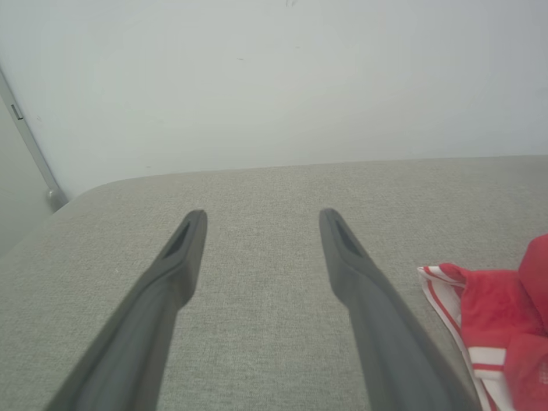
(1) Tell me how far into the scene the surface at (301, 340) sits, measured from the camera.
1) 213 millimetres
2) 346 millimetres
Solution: 1)
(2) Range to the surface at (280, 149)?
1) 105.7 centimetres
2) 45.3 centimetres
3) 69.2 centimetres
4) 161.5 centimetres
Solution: 3)
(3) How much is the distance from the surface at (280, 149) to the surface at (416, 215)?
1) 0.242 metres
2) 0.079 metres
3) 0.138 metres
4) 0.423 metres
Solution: 4)
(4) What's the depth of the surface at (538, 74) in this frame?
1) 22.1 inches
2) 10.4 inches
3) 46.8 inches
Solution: 1)
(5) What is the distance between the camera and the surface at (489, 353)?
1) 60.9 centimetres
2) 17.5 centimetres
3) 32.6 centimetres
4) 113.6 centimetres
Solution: 2)
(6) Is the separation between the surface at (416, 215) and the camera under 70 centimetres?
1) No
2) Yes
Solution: 2)
